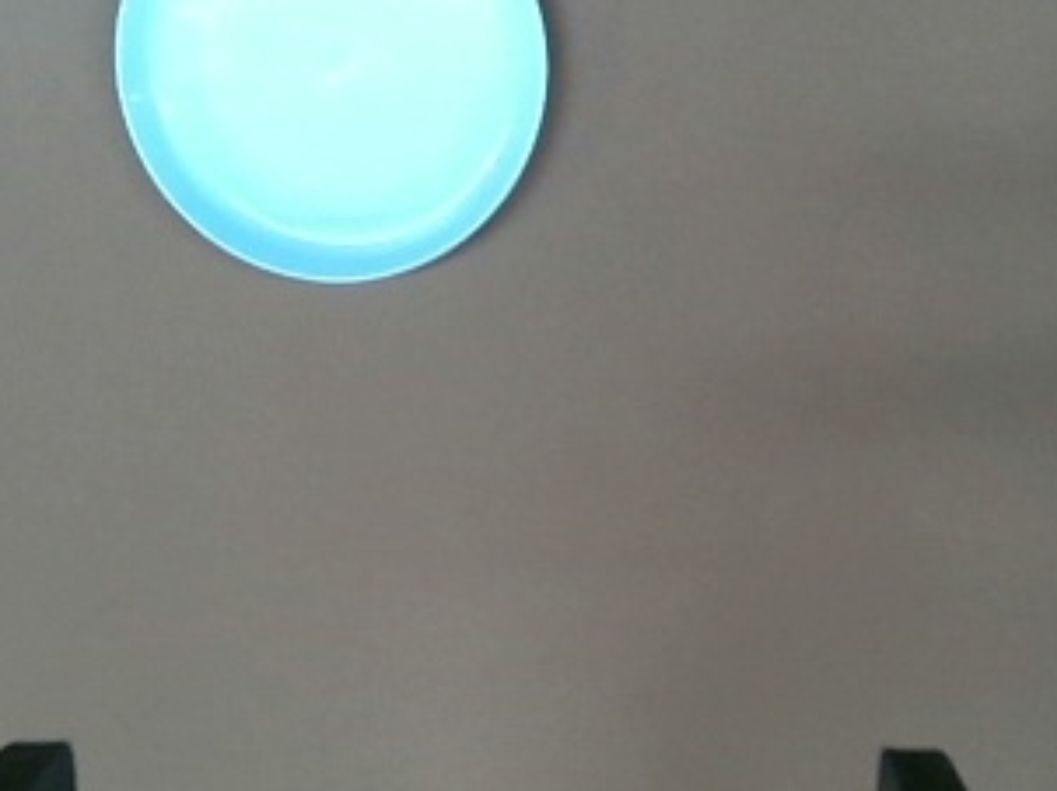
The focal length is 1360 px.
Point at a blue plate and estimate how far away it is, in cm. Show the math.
Pixel: (327, 33)
Edges: (117, 61), (544, 61)
Span in pixels = 544 - 117 = 427 px
Physical span ≈ 18.2 cm
Depth = focal length * physical span / span in pixels = 1360 * 18.2 / 427 = 58.0 cm
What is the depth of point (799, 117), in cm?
58.3
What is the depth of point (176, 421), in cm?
63.1
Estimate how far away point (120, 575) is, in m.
0.651
